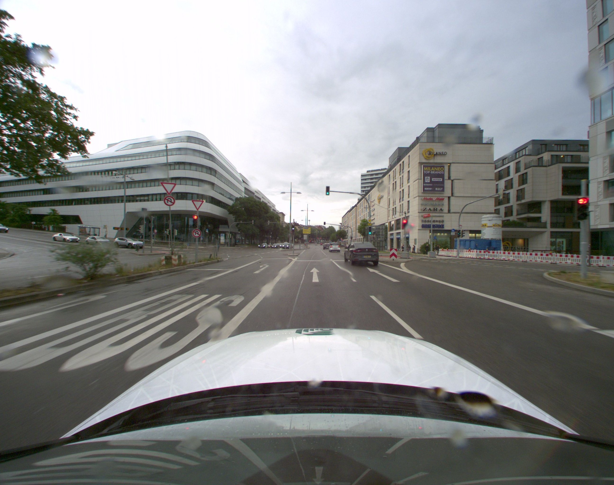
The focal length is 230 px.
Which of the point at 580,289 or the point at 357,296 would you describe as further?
the point at 580,289

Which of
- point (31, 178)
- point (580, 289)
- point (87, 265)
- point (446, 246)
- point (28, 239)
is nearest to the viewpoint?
point (580, 289)

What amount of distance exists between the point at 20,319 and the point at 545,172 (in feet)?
218

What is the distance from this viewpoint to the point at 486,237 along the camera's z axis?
3374cm

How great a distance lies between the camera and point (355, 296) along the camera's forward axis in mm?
6692

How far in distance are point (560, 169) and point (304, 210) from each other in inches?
2328

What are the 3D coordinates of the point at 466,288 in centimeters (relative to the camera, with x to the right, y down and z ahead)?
(505, 153, 748)

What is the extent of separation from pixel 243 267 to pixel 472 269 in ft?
43.2

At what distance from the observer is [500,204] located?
178 ft

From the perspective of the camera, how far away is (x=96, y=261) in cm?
840

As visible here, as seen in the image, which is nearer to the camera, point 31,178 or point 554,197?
point 31,178

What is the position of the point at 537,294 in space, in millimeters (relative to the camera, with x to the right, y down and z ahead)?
(6578, 1516, 6685)

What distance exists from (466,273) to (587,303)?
563 centimetres

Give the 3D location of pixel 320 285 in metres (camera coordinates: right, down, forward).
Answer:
(0.35, 1.59, 8.40)

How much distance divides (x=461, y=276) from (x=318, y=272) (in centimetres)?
644

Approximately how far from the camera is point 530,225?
146 feet

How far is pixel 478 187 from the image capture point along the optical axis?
44053mm

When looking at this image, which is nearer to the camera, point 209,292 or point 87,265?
point 209,292

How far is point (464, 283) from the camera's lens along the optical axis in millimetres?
8339

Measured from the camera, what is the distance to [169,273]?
11.7 m

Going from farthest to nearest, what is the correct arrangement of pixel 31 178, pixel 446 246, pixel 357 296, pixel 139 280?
pixel 446 246 > pixel 31 178 > pixel 139 280 > pixel 357 296

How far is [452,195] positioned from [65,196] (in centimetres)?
10123

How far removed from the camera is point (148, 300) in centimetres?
624
